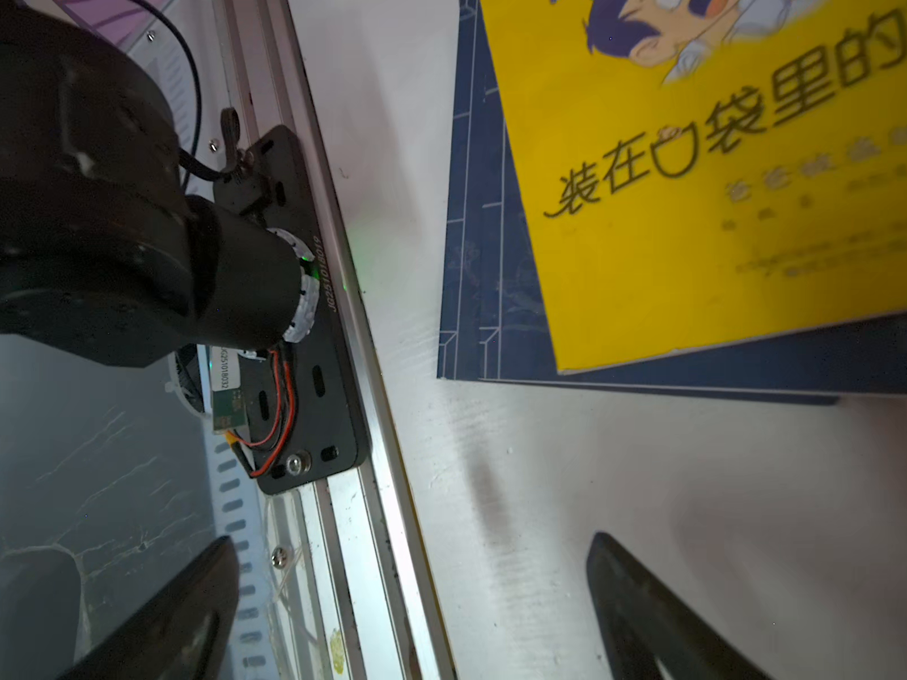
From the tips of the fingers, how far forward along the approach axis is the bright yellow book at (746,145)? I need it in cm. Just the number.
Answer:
6.2
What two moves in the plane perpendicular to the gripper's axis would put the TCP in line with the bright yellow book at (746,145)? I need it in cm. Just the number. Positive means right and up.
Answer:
(9.7, 8.6)
